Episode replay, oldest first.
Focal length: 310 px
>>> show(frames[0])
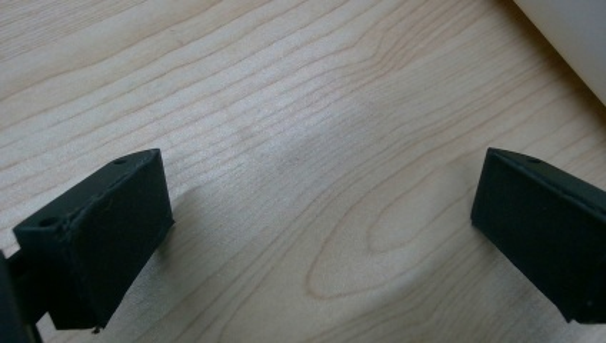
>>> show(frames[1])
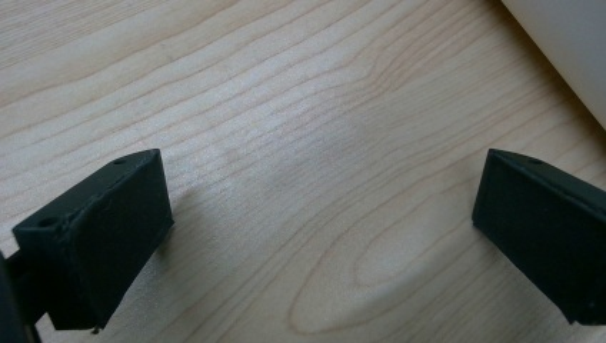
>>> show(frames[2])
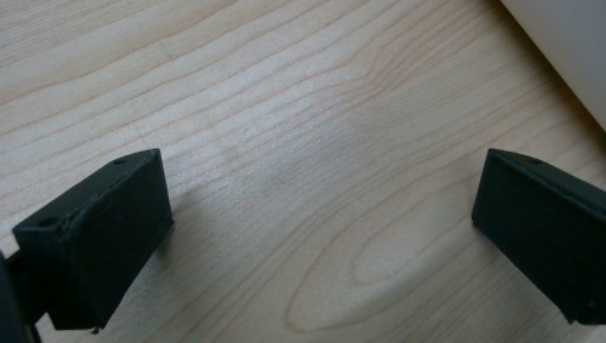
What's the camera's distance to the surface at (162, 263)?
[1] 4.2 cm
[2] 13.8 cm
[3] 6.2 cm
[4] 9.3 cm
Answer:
4
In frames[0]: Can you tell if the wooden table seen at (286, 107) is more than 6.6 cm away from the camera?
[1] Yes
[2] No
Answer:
1
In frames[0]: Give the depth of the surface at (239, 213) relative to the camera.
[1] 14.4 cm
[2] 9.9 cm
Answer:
2
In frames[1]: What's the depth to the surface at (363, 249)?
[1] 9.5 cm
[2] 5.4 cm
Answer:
1
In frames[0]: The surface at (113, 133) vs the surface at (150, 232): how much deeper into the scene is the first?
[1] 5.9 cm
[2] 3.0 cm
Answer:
2
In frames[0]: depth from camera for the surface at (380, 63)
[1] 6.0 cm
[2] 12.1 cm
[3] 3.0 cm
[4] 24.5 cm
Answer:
2
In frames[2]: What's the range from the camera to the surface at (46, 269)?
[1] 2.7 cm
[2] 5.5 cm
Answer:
2
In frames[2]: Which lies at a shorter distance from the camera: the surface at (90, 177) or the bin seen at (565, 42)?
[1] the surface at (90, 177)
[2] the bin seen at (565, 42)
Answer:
1
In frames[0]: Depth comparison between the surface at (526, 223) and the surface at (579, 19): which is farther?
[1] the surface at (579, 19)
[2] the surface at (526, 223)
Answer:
1
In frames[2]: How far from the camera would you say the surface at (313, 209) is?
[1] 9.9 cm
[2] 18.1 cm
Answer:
1
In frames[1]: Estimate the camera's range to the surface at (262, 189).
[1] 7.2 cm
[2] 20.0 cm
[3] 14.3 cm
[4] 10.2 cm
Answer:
4
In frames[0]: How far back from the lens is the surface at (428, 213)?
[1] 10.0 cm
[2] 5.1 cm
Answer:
1
